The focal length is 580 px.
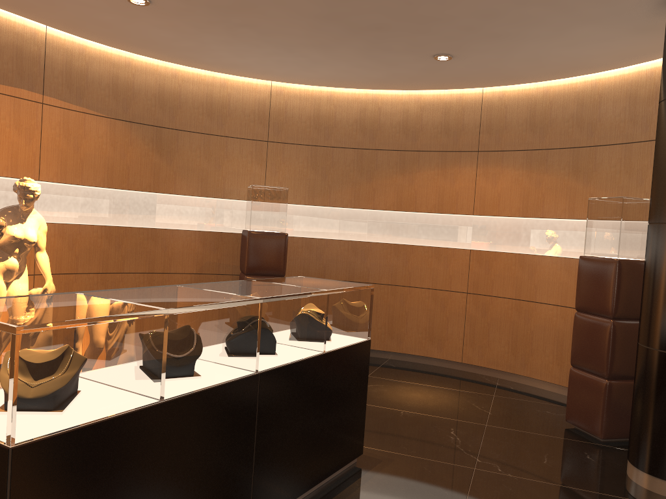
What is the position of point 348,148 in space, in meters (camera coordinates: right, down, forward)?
(0.19, -1.26, 7.20)

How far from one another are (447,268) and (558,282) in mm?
1305

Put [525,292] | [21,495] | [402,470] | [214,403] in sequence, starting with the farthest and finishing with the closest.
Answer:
[525,292]
[402,470]
[214,403]
[21,495]

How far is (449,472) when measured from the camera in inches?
153

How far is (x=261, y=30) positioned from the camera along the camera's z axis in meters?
5.15

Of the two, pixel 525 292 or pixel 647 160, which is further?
pixel 525 292

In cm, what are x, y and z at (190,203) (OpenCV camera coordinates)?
(-167, -55, 680)

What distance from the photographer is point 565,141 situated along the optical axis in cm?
609

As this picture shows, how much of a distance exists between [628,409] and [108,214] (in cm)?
533

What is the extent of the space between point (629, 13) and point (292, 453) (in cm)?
388

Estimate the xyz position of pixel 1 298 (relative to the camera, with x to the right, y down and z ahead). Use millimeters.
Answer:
(-1307, 194, 2275)

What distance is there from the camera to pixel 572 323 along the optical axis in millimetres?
5974

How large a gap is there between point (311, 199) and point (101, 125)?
254 cm

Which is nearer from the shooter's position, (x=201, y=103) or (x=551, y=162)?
(x=551, y=162)

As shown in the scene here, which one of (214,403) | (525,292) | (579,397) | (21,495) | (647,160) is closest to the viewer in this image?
(21,495)

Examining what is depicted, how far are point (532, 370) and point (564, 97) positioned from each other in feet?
9.68

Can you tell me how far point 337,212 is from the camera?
7235mm

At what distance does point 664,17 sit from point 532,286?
117 inches

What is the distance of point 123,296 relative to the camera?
2.56m

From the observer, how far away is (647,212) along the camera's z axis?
4678 mm

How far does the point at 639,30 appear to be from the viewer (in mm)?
4555

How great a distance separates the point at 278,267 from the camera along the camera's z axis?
6.35 m

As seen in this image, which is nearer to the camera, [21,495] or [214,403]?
[21,495]
